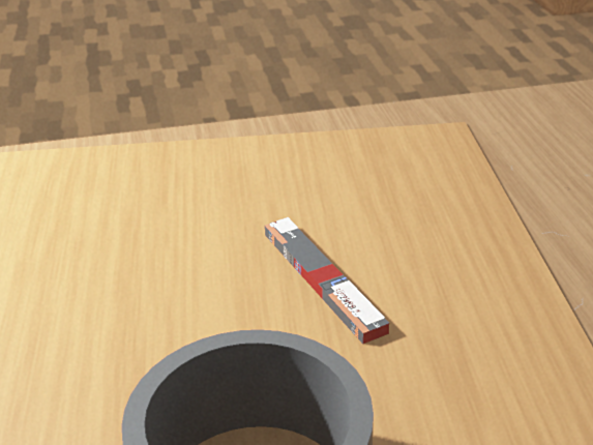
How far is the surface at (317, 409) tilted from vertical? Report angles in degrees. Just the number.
0
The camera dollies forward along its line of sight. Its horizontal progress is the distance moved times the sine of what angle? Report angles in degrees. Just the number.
56
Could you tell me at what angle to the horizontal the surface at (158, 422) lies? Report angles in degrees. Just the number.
90
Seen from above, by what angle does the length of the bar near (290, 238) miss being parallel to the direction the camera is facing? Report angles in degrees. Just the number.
27
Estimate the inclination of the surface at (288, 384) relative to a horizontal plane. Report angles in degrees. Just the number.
90
